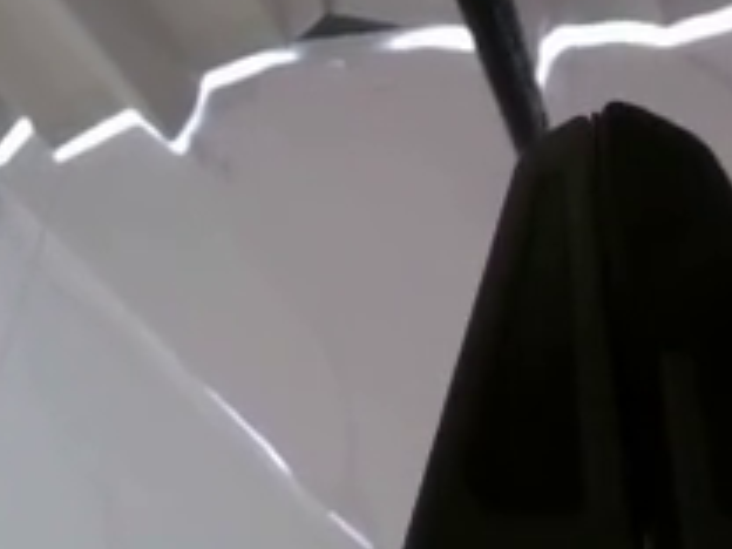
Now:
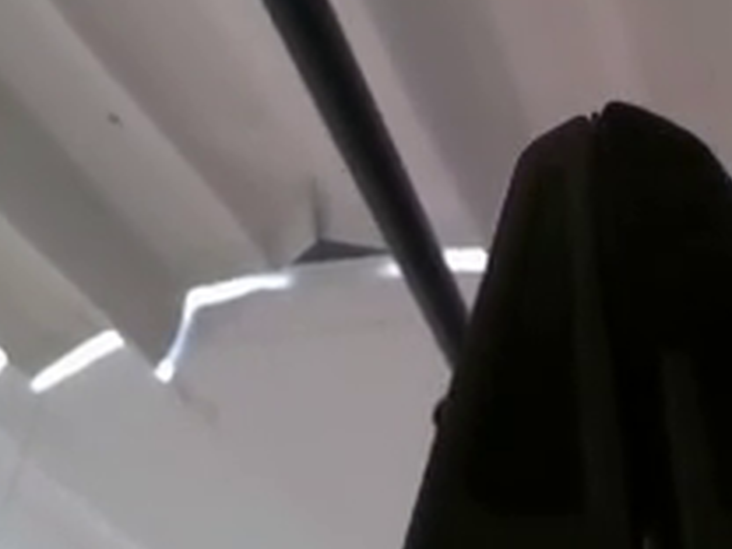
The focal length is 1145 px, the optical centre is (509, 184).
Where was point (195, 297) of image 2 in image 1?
[210, 79]
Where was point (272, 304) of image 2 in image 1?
[284, 79]
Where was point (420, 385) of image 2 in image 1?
[418, 141]
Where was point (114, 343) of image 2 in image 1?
[132, 120]
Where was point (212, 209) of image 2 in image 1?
out of view
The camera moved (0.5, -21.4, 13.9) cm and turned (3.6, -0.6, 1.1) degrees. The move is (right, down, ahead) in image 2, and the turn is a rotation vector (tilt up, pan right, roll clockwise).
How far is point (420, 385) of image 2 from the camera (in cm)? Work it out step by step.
Match in image 1: (418, 141)
Lens distortion: small
Corrected for the turn = (418, 141) rotated by (-3.6, 0.6, -1.1) degrees = (430, 215)
Shift in y = 215 - 385 = -170 px
Pixels from centre = 215 - 184 = 31 px
Depth = (focal length × move down - pixels from centre × move ahead) / shift = (1145 × (-21.4) - 31 × 13.9) / (-170) = (-24503 - 430.9) / (-170) = -24933.9 / (-170) = 146.7 cm
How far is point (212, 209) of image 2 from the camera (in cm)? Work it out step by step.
Match in image 1: out of view, so can't triangulate
Depth ≈ 150.4 cm
